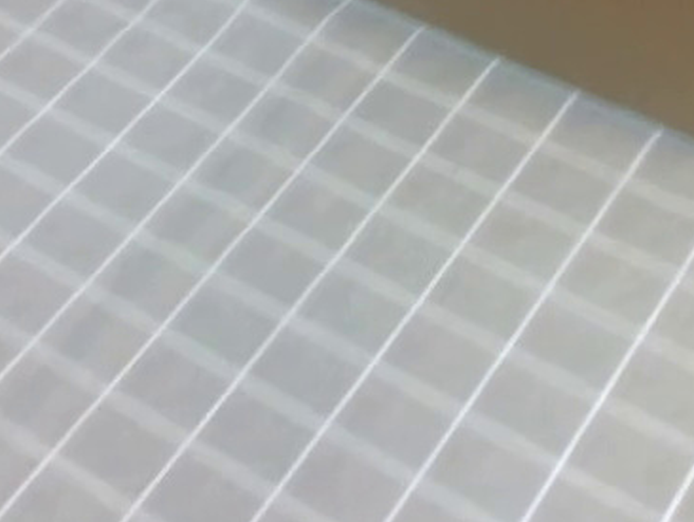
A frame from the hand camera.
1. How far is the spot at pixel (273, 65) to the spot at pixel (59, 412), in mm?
228
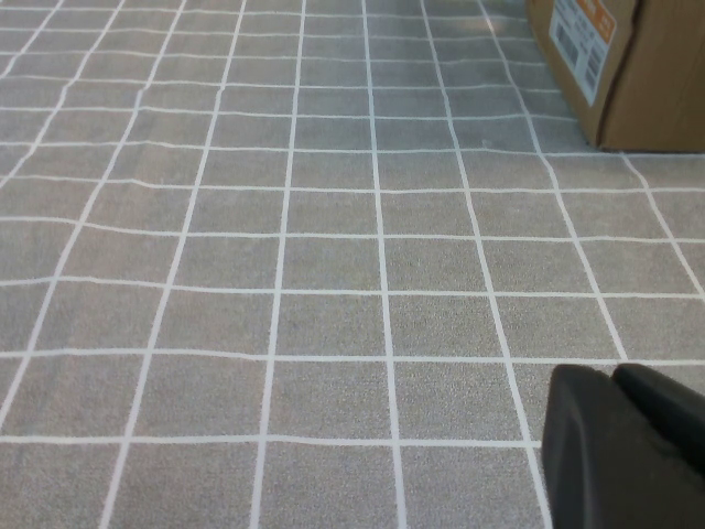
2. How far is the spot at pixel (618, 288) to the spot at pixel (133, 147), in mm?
270
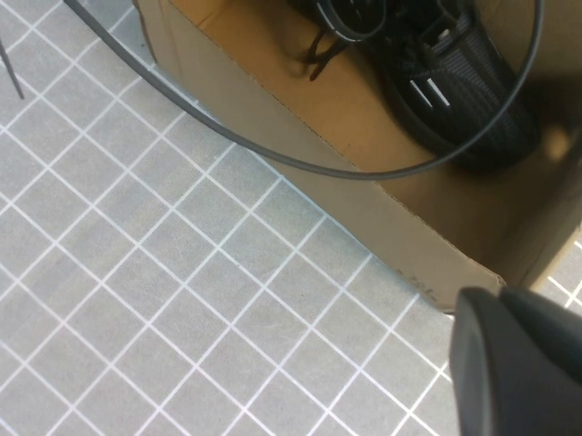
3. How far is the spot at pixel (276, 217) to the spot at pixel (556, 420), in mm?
371
